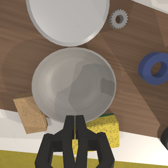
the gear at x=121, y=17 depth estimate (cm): 21.2
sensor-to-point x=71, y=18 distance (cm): 11.5
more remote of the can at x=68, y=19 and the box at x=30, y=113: box
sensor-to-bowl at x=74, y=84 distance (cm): 25.5
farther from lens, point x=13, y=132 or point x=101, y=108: point x=13, y=132
